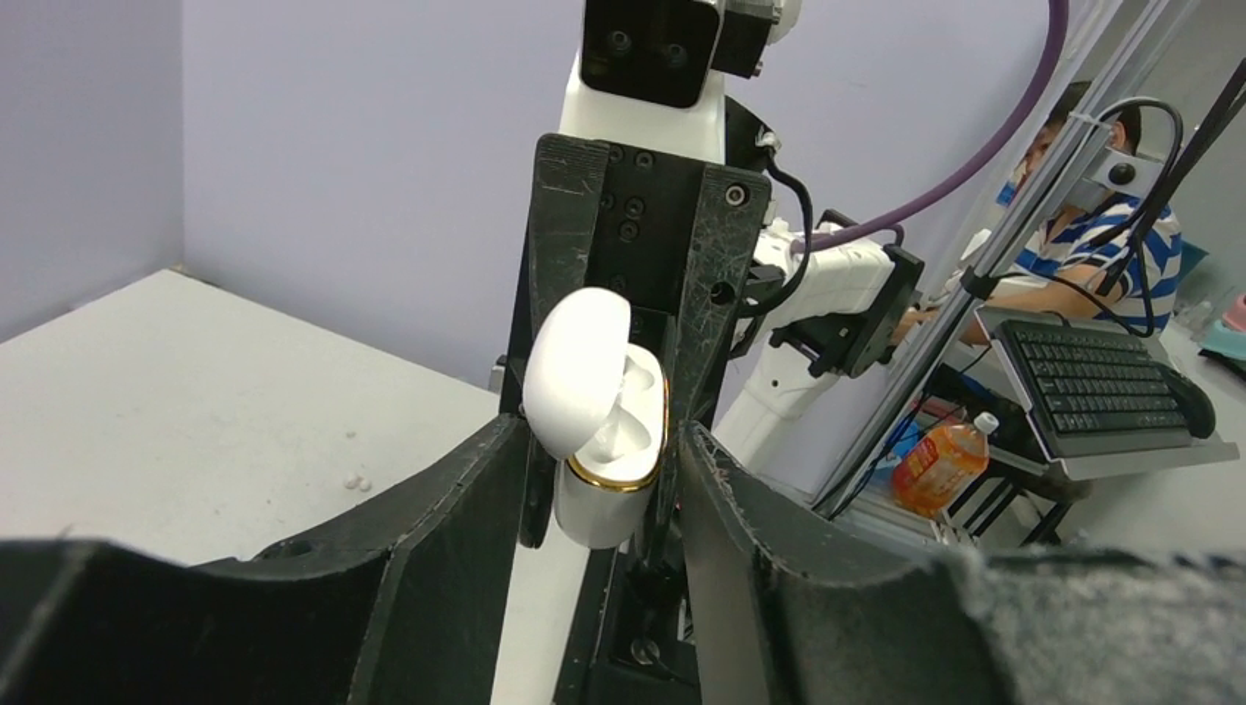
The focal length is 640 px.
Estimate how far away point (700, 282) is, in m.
0.19
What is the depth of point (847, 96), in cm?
72.9
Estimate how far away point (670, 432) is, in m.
0.17
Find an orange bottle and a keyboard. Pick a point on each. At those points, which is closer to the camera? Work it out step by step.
Orange bottle: pixel (945, 461), depth ≈ 104.4 cm
Keyboard: pixel (1105, 410), depth ≈ 66.0 cm
Compare the depths: 66.0 < 104.4
Closer: keyboard
